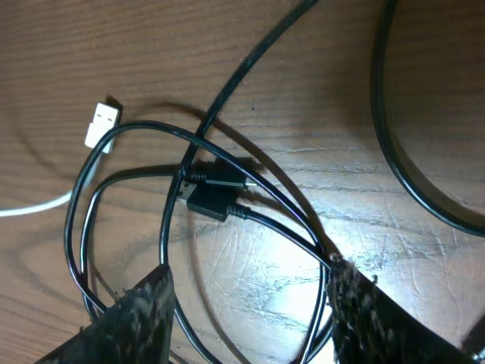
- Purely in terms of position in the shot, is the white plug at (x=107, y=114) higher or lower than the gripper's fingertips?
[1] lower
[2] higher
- 2
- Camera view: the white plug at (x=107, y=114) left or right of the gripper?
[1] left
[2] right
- 1
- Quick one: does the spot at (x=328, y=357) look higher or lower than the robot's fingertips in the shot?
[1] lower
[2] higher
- 1
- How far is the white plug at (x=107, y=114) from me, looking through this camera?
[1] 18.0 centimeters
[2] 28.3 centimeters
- 1
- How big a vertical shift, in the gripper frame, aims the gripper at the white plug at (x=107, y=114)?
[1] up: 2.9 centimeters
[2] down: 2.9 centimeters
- 1
